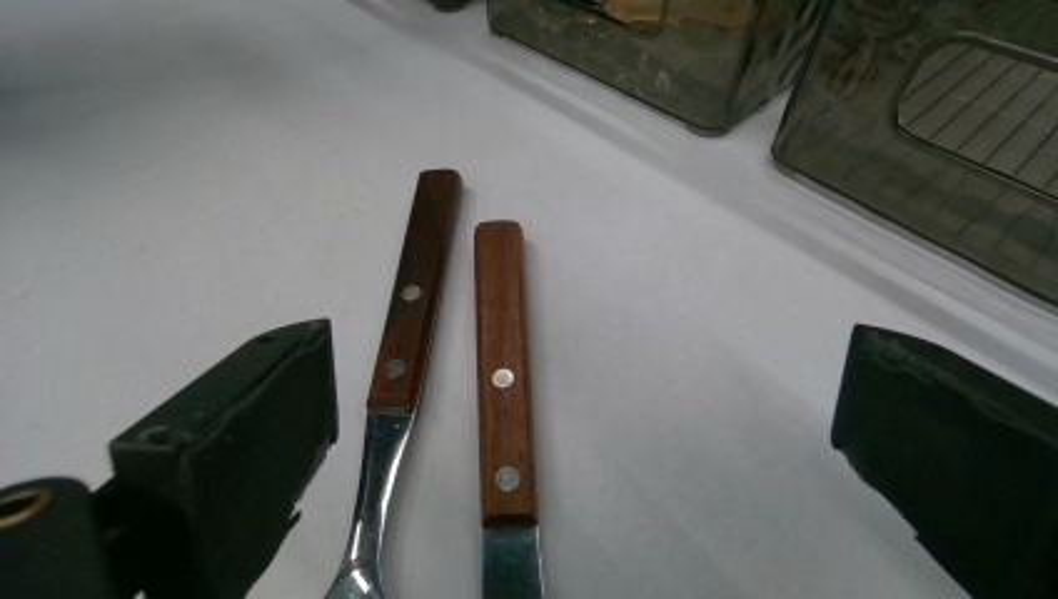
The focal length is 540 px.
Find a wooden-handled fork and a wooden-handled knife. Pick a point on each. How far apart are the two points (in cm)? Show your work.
Wooden-handled fork: pixel (407, 310), depth ~ 16.0 cm
Wooden-handled knife: pixel (500, 363), depth ~ 14.6 cm
Offset across the image ~ 3.1 cm
Depth offset = 16.0 - 14.6 = 1.4 cm
Total distance = sqrt(offset across the image**2 + depth offset**2) = sqrt(3.1**2 + 1.4**2) = 3.4 cm
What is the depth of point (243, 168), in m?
0.224
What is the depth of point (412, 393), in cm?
14.4
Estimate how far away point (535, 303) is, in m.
0.171
